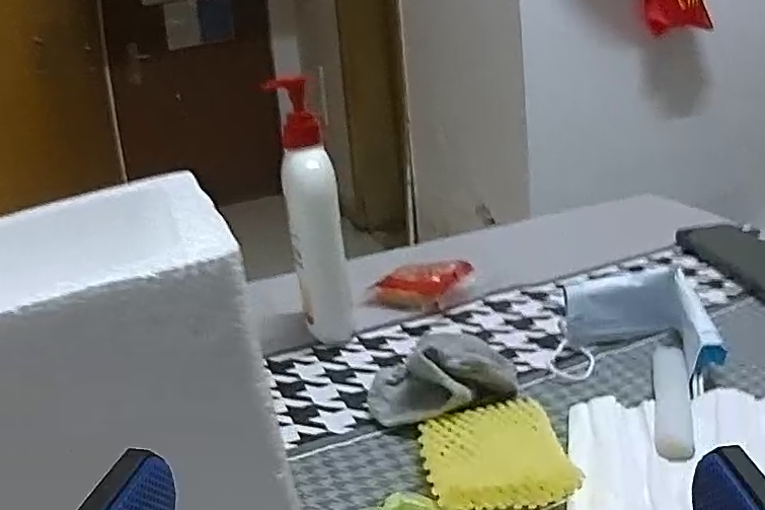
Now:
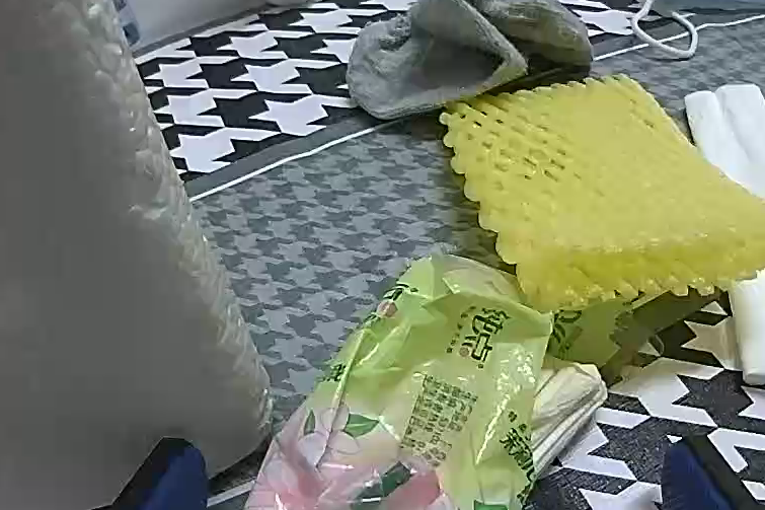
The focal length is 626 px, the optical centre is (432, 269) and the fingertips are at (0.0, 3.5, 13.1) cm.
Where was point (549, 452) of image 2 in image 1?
out of view
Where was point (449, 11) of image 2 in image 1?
[423, 367]
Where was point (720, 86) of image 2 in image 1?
[595, 398]
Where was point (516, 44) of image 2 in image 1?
[465, 383]
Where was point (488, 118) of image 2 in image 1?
[443, 427]
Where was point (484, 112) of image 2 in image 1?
[442, 423]
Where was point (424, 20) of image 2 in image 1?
[411, 370]
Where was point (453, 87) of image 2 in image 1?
[426, 409]
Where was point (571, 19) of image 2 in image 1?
[504, 365]
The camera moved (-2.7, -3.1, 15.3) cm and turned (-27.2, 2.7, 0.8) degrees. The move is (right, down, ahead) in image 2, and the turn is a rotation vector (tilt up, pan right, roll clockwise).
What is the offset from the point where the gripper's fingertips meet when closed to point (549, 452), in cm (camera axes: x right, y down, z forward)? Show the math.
Same point in image 1: out of view, so can't triangulate
Depth by eye ≈ 11.6 cm
Right of the camera ≈ 2.3 cm
Down from the camera ≈ 3.5 cm
Offset = (right, down, depth) - fingertips = (2.3, 3.5, 11.6) - (0.0, 3.5, 13.1) = (2.3, 0.0, -1.5) cm
Between the fingers? maybe
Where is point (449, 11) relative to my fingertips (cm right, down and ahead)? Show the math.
Same point in image 1: (423, 367)
Lens distortion: noticeable, but triangulation still works here
Without the rotation = (423, 367) rotated by (27.2, -2.7, -0.8) degrees = (391, 62)
Disparity in x = 391 - 449 = -58 px
Pixels from centre = 391 - 432 = -41 px
Depth = (focal length × move right - pixels from centre × move ahead) / disparity = (626 × (-2.7) - (-41) × 15.3) / (-58) = (-1690.2 - (-627.3)) / (-58) = -1062.9 / (-58) = 18.3 cm
Right of the camera ≈ 0.5 cm
Down from the camera ≈ -8.0 cm
Offset = (right, down, depth) - fingertips = (0.5, -8.0, 18.3) - (0.0, 3.5, 13.1) = (0.5, -11.5, 5.2) cm
Between the fingers? no
